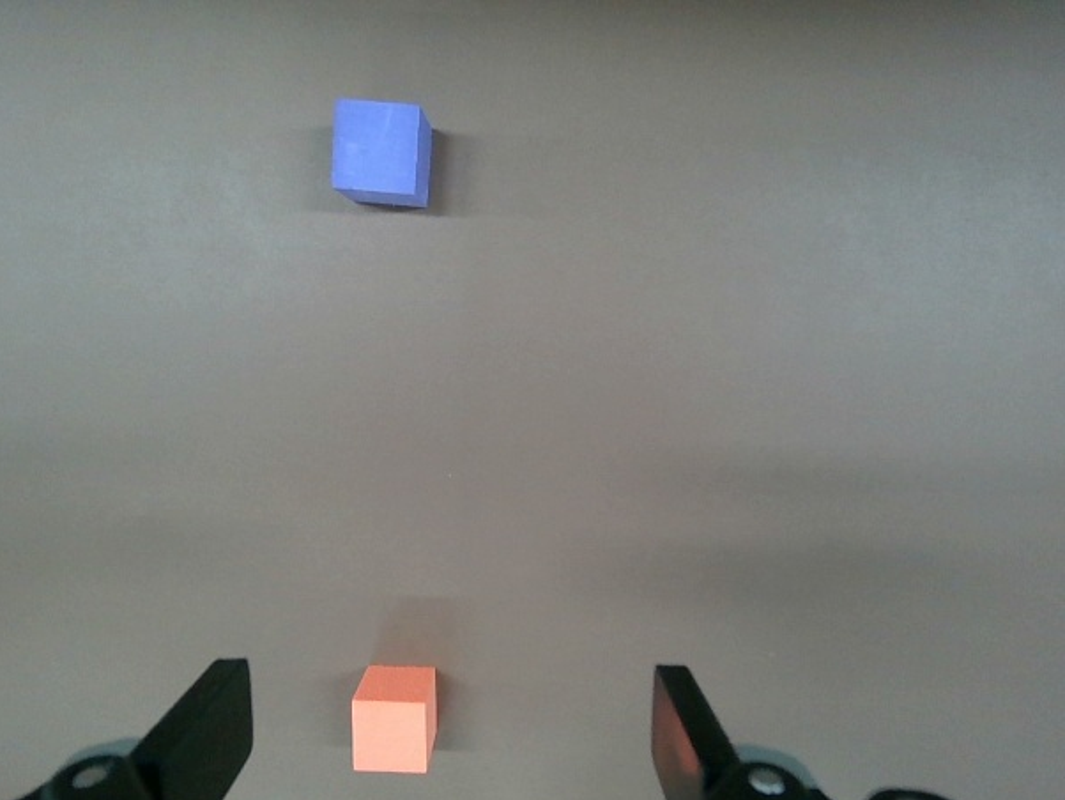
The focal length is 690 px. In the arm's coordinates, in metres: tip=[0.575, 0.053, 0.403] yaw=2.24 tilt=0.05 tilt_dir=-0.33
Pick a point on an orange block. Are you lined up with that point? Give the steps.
Orange block: at (395, 700)
Spot straight below the gripper: (505, 431)
Error right in the image ~ -0.090 m
Error up in the image ~ -0.208 m
Image right, in the arm's axes = (cos(yaw), sin(yaw)) = (cos(2.24), sin(2.24)) = (-0.620, 0.784)
Image up, in the arm's axes = (-sin(yaw), cos(yaw)) = (-0.784, -0.620)
Move = error right * image right + error up * image up = -0.090 * (-0.620, 0.784) + (-0.208) * (-0.784, -0.620) = (0.219, 0.058) m
New position = tip + move = (0.575, 0.053) + (0.219, 0.058) = (0.794, 0.111) m
Distance to move = sqrt(0.219**2 + 0.058**2) = 0.227 m
Lined up (within 0.02 m)? 0.227 >= 0.02, so no
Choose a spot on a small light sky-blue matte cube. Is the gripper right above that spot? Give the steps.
Small light sky-blue matte cube: at (383, 140)
Spot straight below the gripper: (505, 431)
Error right in the image ~ -0.080 m
Error up in the image ~ 0.212 m
Image right, in the arm's axes = (cos(yaw), sin(yaw)) = (cos(2.24), sin(2.24)) = (-0.620, 0.784)
Image up, in the arm's axes = (-sin(yaw), cos(yaw)) = (-0.784, -0.620)
Move = error right * image right + error up * image up = -0.080 * (-0.620, 0.784) + 0.212 * (-0.784, -0.620) = (-0.117, -0.194) m
New position = tip + move = (0.575, 0.053) + (-0.117, -0.194) = (0.458, -0.141) m
Distance to move = sqrt((-0.117)**2 + (-0.194)**2) = 0.227 m
Lined up (within 0.02 m)? 0.227 >= 0.02, so no
